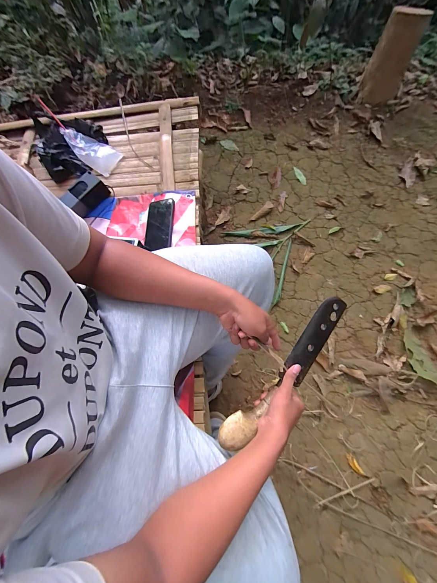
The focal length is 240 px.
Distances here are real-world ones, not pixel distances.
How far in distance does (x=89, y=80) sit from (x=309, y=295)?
196.7 centimetres

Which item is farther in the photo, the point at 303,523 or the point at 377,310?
the point at 377,310

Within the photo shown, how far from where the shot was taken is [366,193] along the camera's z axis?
1184 mm

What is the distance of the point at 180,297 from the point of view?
1.401 ft

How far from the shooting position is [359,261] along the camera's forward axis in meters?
1.093

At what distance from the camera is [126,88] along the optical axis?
1513 millimetres

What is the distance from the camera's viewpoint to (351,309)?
1.024 m

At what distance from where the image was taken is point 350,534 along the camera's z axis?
74.2 cm

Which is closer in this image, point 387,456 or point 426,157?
point 387,456

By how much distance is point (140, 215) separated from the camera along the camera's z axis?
2.280ft

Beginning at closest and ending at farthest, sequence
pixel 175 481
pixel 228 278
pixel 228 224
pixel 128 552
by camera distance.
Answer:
pixel 128 552
pixel 175 481
pixel 228 278
pixel 228 224

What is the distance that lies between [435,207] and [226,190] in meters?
1.003

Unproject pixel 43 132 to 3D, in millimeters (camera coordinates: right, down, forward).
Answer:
(-534, -481, 764)

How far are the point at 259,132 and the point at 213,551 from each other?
164.4 cm

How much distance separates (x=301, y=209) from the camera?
120.2 cm

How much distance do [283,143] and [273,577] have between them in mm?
1626

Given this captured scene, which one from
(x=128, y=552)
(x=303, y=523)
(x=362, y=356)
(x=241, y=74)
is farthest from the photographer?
(x=241, y=74)

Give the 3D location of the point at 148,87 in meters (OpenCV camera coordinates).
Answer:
(-0.414, -1.207, 1.491)

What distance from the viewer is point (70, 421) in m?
0.267

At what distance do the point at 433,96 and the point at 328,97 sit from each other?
0.577 meters

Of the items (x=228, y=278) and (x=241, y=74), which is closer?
(x=228, y=278)

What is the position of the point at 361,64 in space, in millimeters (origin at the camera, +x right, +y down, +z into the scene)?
(844, -1340, 1475)

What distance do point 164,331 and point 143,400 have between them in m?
0.117
